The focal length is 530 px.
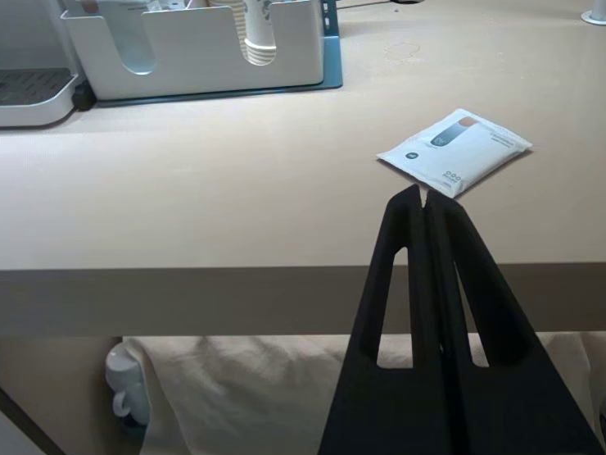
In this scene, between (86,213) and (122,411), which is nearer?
(86,213)

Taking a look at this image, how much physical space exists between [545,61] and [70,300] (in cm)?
61.5

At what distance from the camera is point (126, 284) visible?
0.486 meters

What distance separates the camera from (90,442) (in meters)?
0.816

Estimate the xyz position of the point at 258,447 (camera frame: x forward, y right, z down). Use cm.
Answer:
(83.8, -6.7, 33.9)

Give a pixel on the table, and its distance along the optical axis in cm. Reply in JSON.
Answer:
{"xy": [262, 197], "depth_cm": 51.8}

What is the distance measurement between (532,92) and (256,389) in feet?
1.846

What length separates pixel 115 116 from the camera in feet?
2.218

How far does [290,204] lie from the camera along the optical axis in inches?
19.85

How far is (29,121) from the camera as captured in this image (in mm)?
669

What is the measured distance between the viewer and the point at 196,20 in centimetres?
62.5

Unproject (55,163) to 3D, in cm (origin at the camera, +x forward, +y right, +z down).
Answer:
(61.1, -26.2, -6.8)

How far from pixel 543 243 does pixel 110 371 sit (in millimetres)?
648

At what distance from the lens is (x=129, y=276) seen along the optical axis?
1.568 feet

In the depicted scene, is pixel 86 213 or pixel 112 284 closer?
pixel 112 284

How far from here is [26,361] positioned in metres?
0.691

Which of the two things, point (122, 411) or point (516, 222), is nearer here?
point (516, 222)

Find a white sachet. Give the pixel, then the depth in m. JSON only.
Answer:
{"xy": [454, 152], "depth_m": 0.526}

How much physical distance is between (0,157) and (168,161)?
7.67 inches
